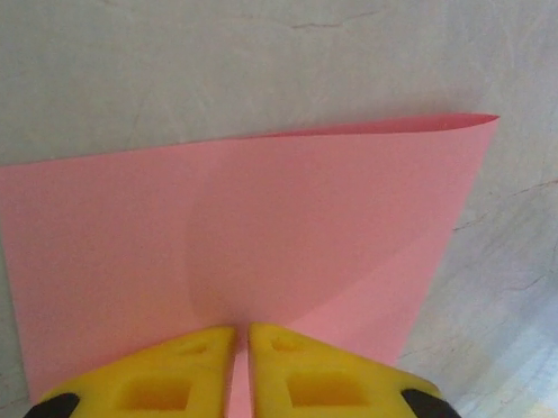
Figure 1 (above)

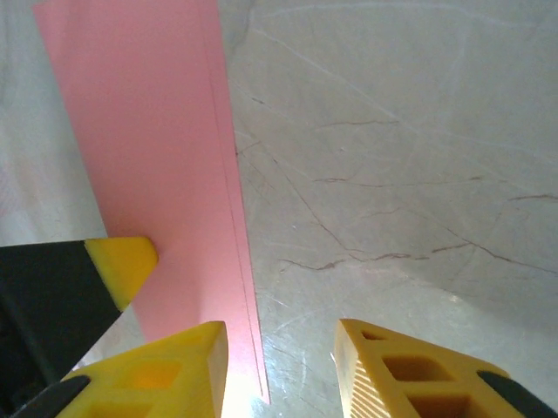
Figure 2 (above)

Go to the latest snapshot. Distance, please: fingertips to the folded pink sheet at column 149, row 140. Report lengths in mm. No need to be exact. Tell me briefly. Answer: 112 millimetres, roughly.
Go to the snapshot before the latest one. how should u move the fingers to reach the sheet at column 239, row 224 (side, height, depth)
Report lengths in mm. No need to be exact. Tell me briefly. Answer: Approximately 0 millimetres right, 32 millimetres up and 3 millimetres back.
